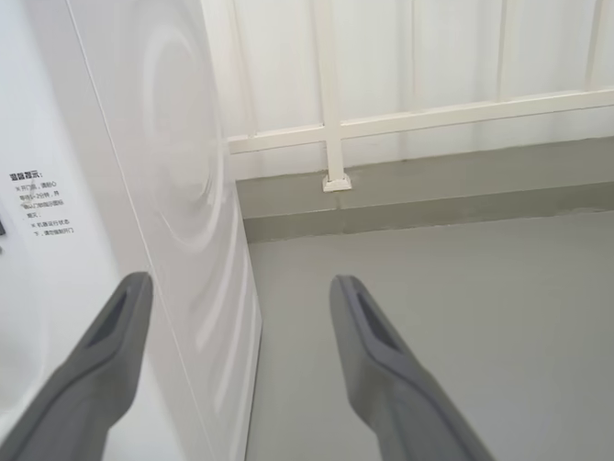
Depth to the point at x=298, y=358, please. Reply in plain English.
It's roughly 799 millimeters from the lens.
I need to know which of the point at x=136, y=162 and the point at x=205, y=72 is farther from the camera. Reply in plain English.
The farther one is the point at x=205, y=72.
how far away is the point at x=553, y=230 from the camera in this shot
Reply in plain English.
It's about 1057 millimeters away.
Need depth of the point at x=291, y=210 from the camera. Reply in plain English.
1147 millimeters, roughly.
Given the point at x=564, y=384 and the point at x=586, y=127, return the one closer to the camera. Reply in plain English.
It looks like the point at x=564, y=384 is nearer.
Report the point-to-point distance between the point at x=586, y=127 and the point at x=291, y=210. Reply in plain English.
Around 772 millimeters, point to point.
